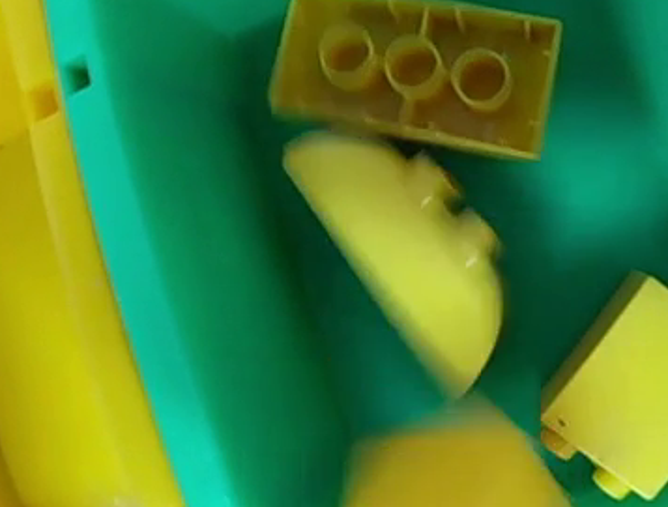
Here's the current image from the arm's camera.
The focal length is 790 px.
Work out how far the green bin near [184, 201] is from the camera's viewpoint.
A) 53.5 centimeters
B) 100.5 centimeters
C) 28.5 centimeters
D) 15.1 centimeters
D)

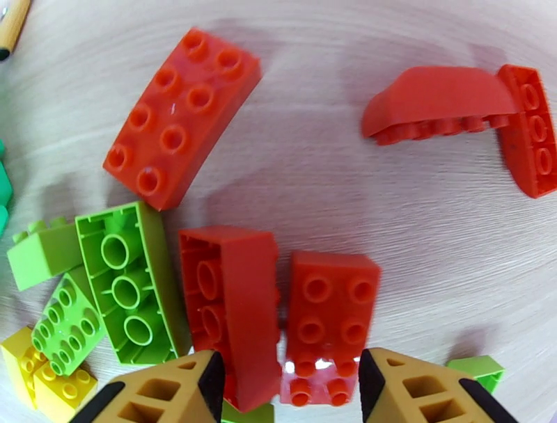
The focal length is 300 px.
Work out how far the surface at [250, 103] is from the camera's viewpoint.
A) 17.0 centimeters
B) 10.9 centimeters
B)

